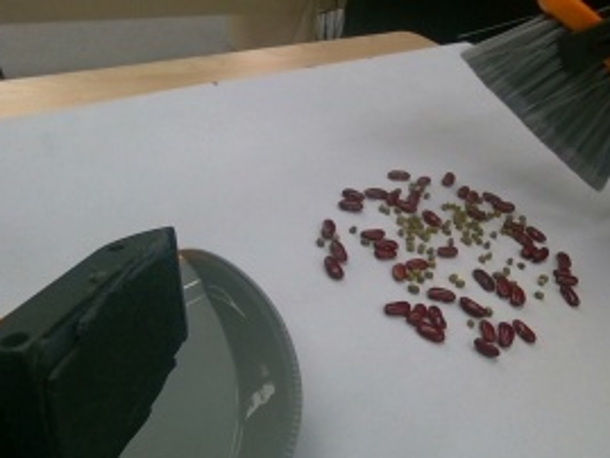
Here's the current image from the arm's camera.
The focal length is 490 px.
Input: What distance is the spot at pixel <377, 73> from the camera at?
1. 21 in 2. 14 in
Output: 1. 21 in
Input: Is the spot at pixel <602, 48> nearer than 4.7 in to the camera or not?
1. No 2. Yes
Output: 1. No
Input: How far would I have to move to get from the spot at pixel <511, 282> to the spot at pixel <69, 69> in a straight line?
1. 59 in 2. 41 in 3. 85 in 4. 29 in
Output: 1. 59 in
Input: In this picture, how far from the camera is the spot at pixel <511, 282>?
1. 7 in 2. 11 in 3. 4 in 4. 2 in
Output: 2. 11 in
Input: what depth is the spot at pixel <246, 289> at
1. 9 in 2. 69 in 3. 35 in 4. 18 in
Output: 1. 9 in
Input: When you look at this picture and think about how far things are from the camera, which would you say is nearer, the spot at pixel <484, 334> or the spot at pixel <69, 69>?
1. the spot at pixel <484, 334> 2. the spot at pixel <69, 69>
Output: 1. the spot at pixel <484, 334>
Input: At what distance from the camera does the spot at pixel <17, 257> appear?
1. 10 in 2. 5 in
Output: 1. 10 in
